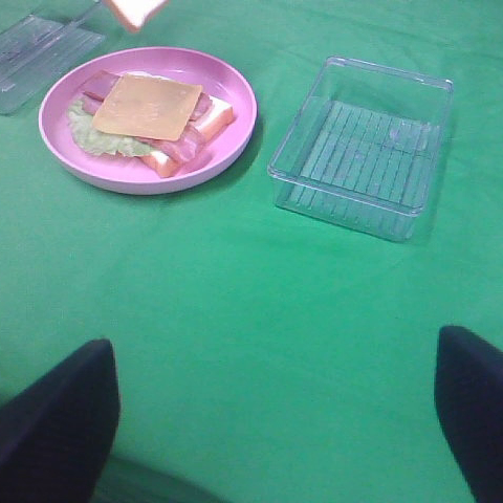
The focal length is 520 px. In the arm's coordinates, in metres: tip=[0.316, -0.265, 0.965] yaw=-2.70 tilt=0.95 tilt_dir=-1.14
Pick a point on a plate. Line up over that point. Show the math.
Plate: pixel (116, 173)
Spot straight below the gripper: (248, 501)
Error right in the image: about -0.124 m
Error up in the image: about 0.270 m
Image right, in the arm's axes = (cos(yaw), sin(yaw)) = (cos(-2.70), sin(-2.70)) = (-0.904, -0.427)
Image up, in the arm's axes = (-sin(yaw), cos(yaw)) = (0.427, -0.904)
Move = error right * image right + error up * image up = -0.124 * (-0.904, -0.427) + 0.270 * (0.427, -0.904) = (0.227, -0.191) m
New position = tip + move = (0.316, -0.265) + (0.227, -0.191) = (0.543, -0.456) m
Length of the move = sqrt(0.227^2 + (-0.191)^2) = 0.297 m
Lined up before moving (within 0.02 m)? 0.297 >= 0.02, so no
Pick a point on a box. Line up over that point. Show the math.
Box: pixel (354, 161)
Spot straight below the gripper: (248, 501)
Error right in the image: about 0.100 m
Error up in the image: about 0.300 m
Image right, in the arm's axes = (cos(yaw), sin(yaw)) = (cos(-2.70), sin(-2.70)) = (-0.904, -0.427)
Image up, in the arm's axes = (-sin(yaw), cos(yaw)) = (0.427, -0.904)
Move = error right * image right + error up * image up = 0.100 * (-0.904, -0.427) + 0.300 * (0.427, -0.904) = (0.038, -0.314) m
New position = tip + move = (0.316, -0.265) + (0.038, -0.314) = (0.354, -0.579) m
Length of the move = sqrt(0.038^2 + (-0.314)^2) = 0.316 m
Lined up before moving (within 0.02 m)? 0.316 >= 0.02, so no
